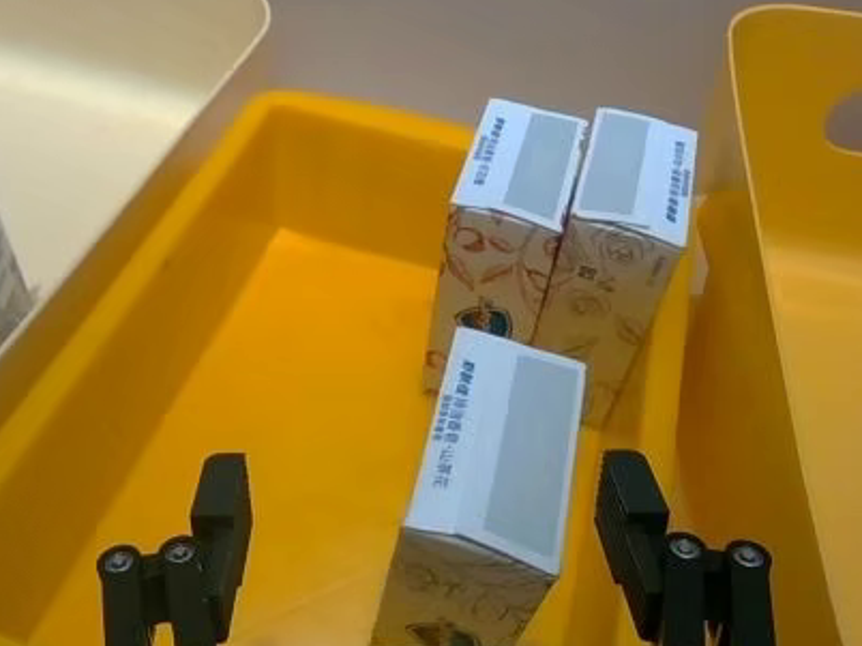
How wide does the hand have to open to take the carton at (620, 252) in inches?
1.3 inches
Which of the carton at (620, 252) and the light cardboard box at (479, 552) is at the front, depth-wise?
The light cardboard box
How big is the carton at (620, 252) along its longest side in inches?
3.4 inches
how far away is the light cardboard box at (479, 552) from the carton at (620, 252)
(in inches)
4.6 inches
